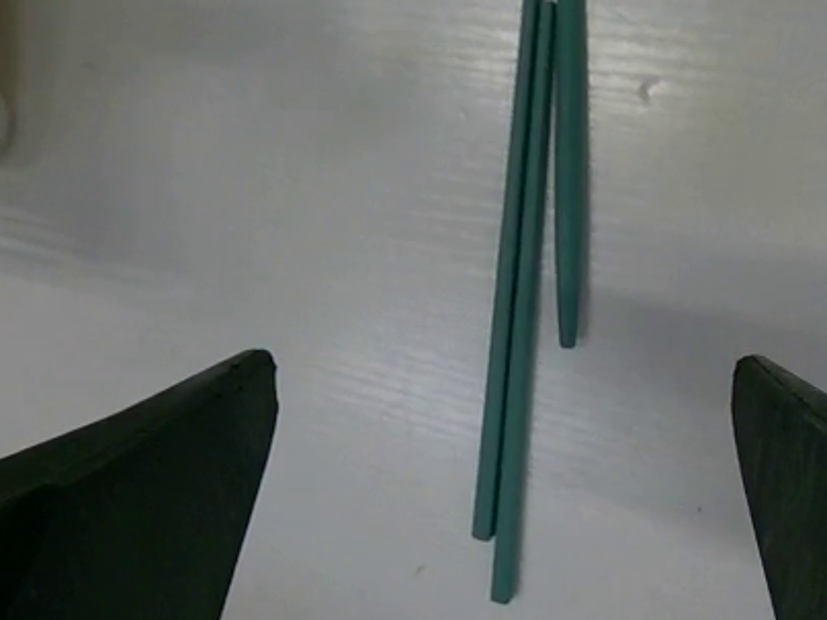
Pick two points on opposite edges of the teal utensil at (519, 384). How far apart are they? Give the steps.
True size ≈ 18.8 cm
Endpoints: (504, 603), (546, 2)
Size in the image = √((546 - 504)² + (603 - 2)²) = 602 px
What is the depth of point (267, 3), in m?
0.25
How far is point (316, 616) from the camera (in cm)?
29.1
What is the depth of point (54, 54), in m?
0.28
